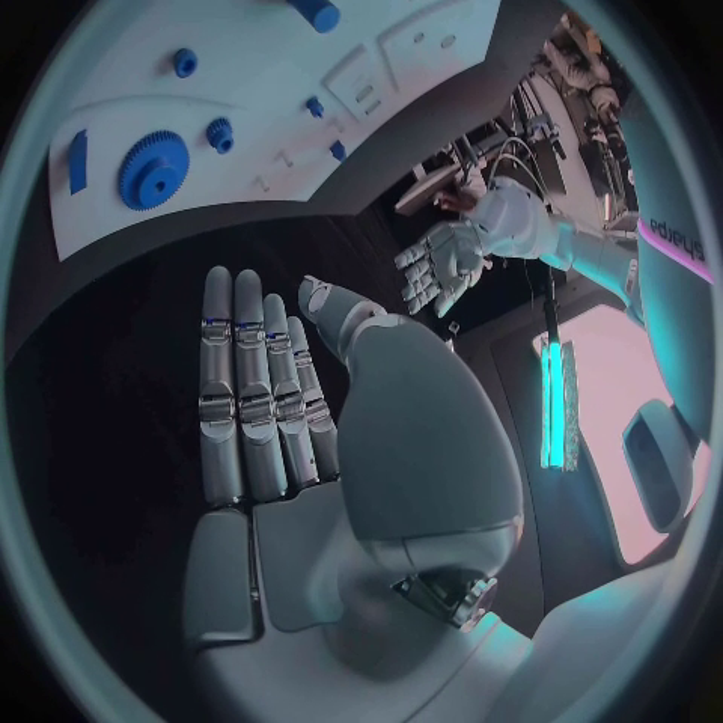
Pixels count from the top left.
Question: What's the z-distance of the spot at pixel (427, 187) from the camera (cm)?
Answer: about 134.2 centimetres

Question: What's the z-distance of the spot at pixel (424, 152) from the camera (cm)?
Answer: about 44.8 centimetres

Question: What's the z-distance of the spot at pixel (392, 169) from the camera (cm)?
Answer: about 46.8 centimetres

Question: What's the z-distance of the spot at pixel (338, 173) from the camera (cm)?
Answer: about 33.8 centimetres

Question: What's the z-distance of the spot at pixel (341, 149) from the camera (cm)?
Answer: about 23.9 centimetres

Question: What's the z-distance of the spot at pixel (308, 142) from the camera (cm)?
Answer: about 20.2 centimetres

